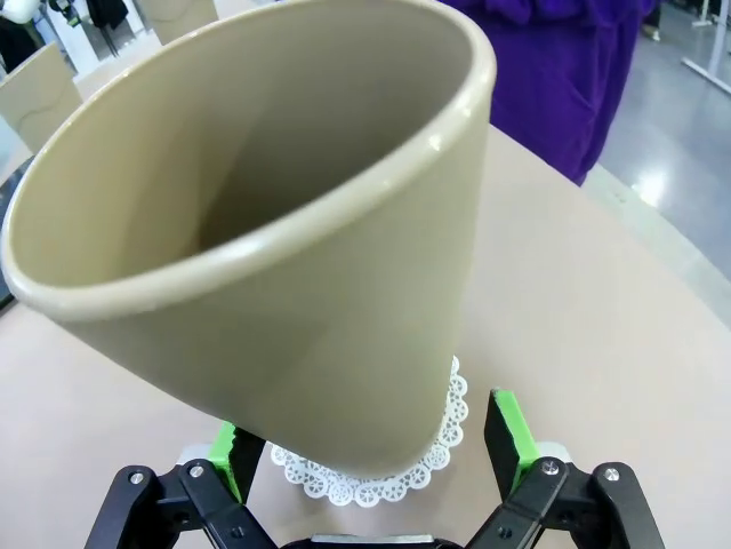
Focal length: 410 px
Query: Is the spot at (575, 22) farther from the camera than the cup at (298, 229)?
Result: Yes
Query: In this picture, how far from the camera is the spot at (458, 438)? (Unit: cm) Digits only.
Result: 16.7
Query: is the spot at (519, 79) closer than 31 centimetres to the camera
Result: No
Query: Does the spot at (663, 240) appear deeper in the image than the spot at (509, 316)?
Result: Yes
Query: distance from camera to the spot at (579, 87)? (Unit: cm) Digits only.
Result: 43.5
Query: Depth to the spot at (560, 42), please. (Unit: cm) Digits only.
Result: 38.4
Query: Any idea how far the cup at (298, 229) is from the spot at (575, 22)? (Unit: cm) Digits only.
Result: 48.2
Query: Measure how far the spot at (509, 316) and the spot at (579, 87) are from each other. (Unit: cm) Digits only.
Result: 41.2
